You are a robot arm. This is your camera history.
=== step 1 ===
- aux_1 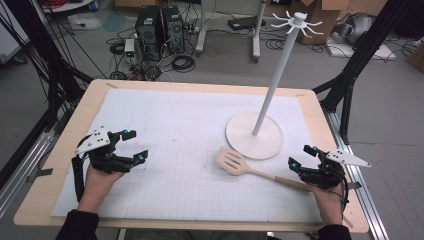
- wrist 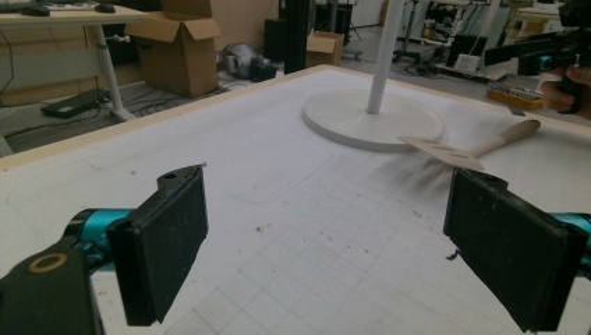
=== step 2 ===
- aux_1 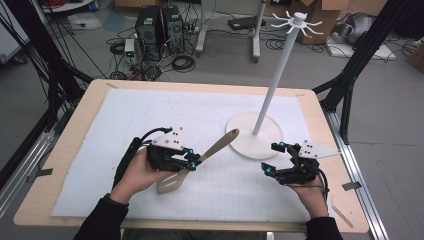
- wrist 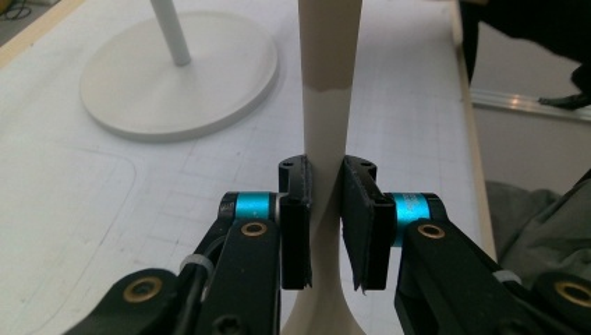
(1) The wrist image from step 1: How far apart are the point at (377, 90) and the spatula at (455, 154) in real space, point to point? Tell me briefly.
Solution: Taking depth into account, the point at (377, 90) and the spatula at (455, 154) are 15.8 cm apart.
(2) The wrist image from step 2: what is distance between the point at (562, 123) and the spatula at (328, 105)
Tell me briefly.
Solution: Between the point at (562, 123) and the spatula at (328, 105), the distance is 150.8 cm.
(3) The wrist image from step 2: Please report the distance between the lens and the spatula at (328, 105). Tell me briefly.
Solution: The camera sees the spatula at (328, 105) at a depth of 8.5 cm.
